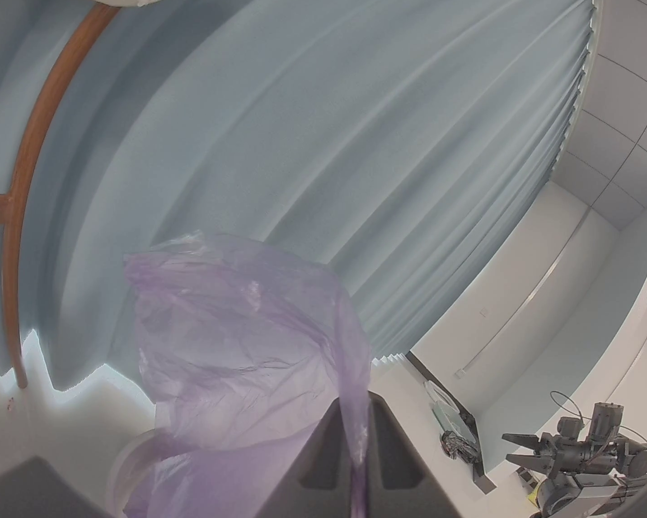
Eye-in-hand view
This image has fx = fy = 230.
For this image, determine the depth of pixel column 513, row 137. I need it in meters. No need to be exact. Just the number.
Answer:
0.70
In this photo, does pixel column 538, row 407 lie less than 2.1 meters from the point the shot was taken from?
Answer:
Yes.
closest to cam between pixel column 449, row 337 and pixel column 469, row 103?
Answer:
pixel column 469, row 103
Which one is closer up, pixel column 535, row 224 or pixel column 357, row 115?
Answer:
pixel column 357, row 115
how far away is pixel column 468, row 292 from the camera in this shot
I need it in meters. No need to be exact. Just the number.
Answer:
2.18
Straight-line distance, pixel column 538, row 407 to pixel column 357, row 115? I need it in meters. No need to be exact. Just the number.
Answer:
1.95
